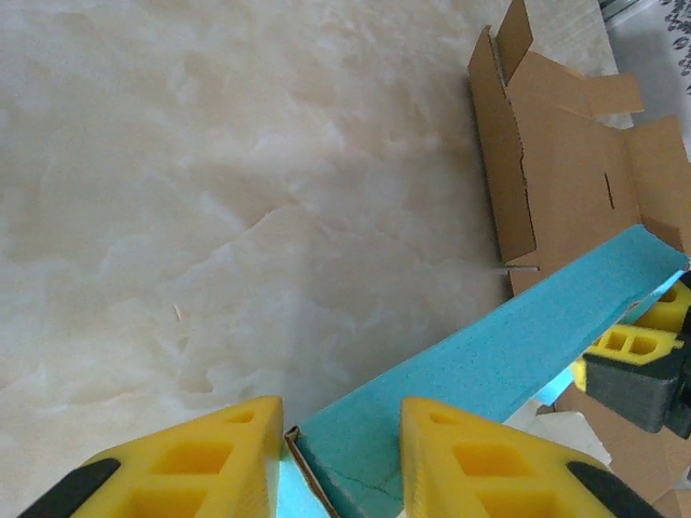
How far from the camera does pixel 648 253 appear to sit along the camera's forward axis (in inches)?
7.52

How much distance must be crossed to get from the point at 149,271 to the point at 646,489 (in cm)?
40.7

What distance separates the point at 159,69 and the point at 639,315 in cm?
25.5

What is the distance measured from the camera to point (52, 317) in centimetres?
15.1

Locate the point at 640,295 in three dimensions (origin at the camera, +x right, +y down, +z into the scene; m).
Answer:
(0.122, 0.013, 0.169)

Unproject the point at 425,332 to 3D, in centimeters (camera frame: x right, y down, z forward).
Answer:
(5.1, 4.1, 24.8)

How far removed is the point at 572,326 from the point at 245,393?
13.1 centimetres

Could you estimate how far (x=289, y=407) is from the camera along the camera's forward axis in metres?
0.19

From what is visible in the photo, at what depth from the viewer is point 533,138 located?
0.36 meters

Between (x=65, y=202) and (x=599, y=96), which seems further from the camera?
(x=599, y=96)

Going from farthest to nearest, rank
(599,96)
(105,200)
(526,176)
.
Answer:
(599,96), (526,176), (105,200)

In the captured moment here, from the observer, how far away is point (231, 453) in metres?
0.07

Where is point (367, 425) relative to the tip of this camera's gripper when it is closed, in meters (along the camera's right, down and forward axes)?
(0.006, 0.001, -0.001)

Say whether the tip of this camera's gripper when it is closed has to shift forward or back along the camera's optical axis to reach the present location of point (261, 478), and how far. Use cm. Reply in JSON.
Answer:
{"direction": "back", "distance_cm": 2.2}

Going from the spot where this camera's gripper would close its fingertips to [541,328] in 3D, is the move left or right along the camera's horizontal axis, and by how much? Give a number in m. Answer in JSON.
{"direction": "right", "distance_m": 0.065}

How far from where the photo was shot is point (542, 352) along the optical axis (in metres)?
0.13

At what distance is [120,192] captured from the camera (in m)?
0.17

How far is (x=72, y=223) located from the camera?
0.16 m

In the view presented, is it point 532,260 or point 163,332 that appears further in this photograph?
point 532,260

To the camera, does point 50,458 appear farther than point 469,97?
No

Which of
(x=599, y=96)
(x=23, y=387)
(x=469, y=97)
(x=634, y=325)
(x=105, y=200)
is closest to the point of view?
(x=23, y=387)

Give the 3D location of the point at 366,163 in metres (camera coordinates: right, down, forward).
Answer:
(0.016, -0.058, 0.249)

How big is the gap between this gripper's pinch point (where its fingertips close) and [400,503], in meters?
0.02

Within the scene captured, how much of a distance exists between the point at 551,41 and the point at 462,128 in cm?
20.4

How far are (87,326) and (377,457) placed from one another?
12.4 centimetres

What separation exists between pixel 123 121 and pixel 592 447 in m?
0.35

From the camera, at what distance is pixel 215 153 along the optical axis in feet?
0.65
